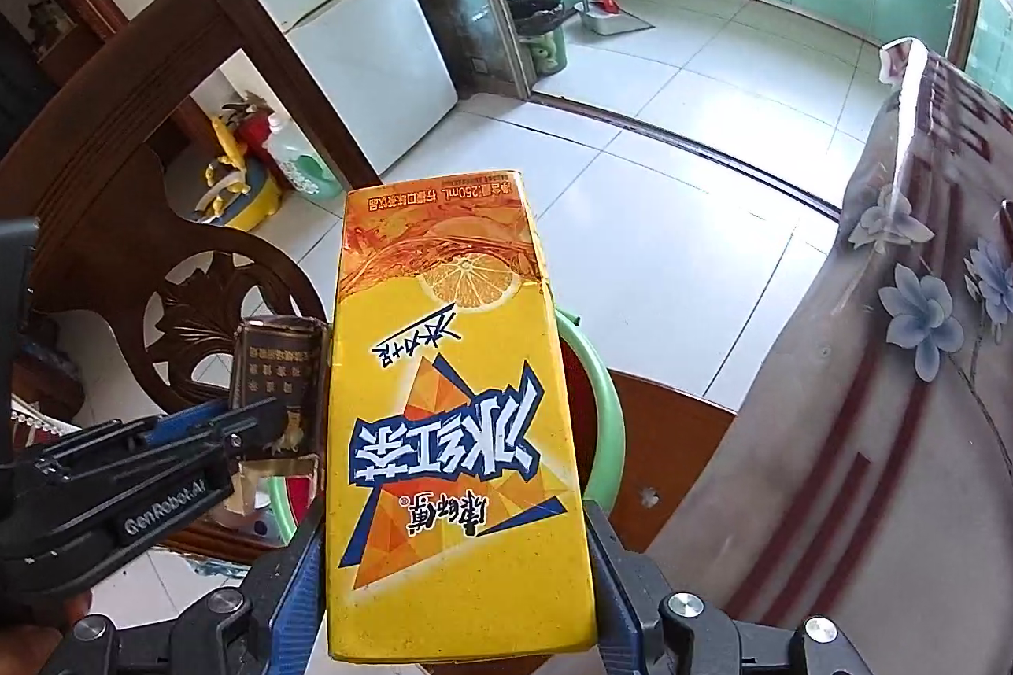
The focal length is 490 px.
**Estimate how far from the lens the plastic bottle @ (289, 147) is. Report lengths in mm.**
1374 millimetres

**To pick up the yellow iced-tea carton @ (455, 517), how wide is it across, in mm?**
54 millimetres

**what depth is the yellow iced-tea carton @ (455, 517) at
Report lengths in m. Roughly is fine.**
0.10 metres

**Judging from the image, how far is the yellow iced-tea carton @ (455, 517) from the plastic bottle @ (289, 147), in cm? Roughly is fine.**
159 centimetres

